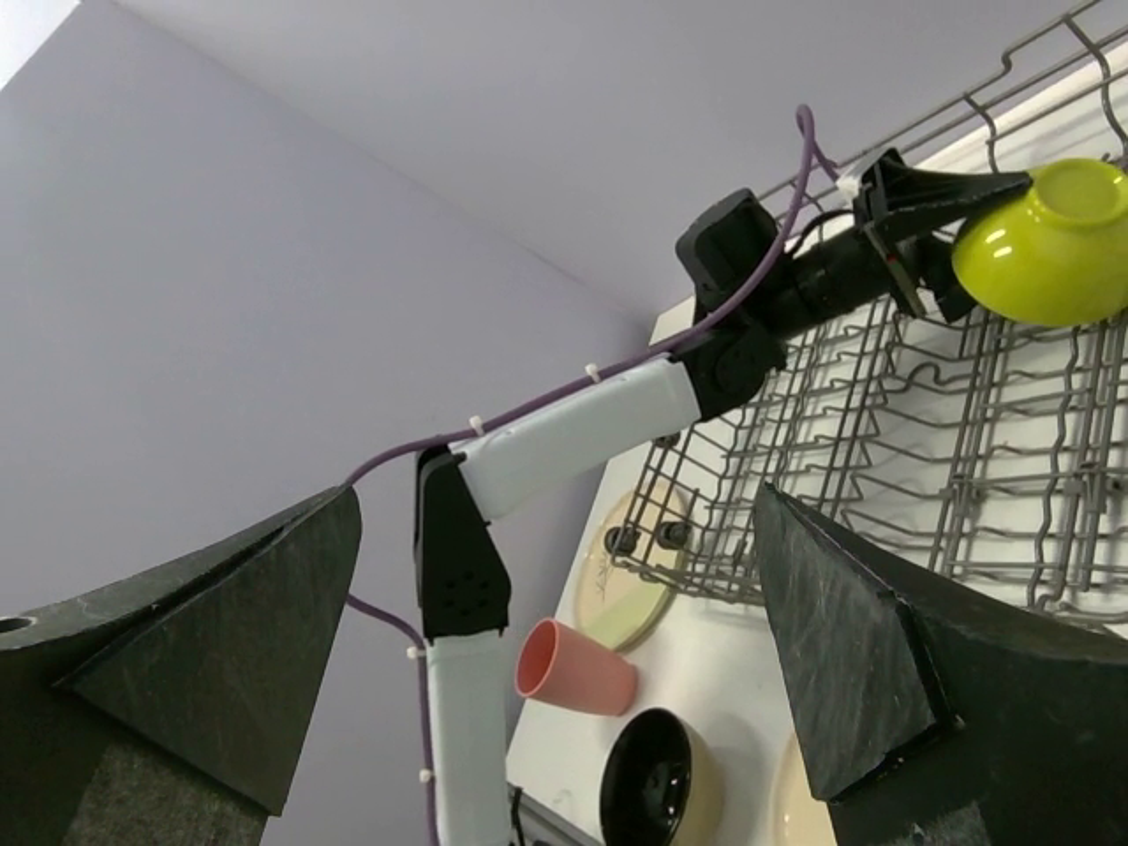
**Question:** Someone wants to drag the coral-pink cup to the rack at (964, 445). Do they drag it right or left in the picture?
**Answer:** right

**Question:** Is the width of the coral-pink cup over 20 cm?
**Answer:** no

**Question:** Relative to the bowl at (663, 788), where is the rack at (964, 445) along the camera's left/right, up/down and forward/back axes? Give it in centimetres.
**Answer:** 20.3 cm to the right; 28.1 cm up; 7.4 cm back

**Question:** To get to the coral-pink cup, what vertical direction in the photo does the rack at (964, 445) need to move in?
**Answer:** down

